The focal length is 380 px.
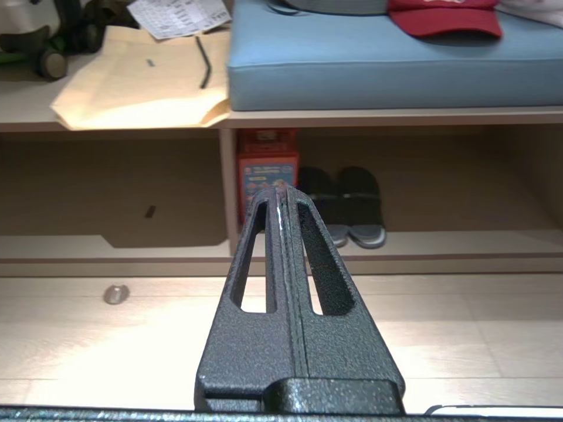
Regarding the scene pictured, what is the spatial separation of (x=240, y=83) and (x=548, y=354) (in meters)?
0.815

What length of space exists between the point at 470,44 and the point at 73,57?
78.5 cm

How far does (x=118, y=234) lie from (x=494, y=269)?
91.1 cm

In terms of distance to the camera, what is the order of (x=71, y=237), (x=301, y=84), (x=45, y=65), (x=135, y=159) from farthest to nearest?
(x=135, y=159) → (x=71, y=237) → (x=45, y=65) → (x=301, y=84)

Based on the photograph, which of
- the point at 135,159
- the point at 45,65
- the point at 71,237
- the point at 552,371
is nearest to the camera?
the point at 45,65

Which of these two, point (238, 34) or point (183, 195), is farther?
point (183, 195)

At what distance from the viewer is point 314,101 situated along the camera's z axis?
649 mm

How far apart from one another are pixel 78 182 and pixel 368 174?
0.804m

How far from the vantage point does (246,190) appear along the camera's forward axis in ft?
2.848

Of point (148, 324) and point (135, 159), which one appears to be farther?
point (135, 159)

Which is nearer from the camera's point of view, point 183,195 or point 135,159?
point 183,195

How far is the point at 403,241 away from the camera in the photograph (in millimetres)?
933

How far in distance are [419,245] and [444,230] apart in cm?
8.9

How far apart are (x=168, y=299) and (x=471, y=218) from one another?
76.9 cm

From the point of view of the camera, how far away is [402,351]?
0.809 m

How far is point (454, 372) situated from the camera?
78.3 centimetres

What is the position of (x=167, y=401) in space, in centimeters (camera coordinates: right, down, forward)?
(-21.3, 35.6, 69.2)

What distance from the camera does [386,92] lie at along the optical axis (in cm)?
65.0

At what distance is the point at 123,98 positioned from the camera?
64.3cm

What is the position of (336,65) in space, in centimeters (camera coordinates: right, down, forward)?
(8.6, -23.2, 61.7)

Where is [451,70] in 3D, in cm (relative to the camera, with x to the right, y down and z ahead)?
(27.1, -22.6, 63.9)

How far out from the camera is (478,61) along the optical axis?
2.080ft

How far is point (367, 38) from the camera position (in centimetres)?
65.2
